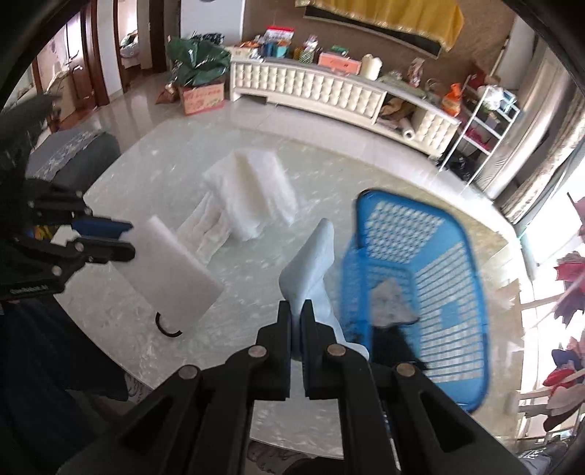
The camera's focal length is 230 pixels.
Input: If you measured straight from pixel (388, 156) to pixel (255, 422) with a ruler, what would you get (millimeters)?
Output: roughly 1514 mm
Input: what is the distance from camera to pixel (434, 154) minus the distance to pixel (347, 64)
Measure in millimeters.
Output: roughly 313 mm
